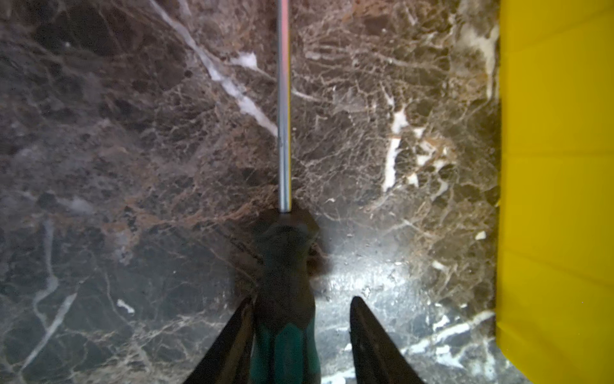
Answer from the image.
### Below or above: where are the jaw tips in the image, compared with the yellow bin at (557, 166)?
below

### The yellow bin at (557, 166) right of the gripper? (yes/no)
yes

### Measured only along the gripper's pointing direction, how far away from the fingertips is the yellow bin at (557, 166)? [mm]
about 22mm

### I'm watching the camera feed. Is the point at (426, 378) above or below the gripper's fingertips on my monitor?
below

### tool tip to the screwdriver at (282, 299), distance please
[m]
about 0.013m

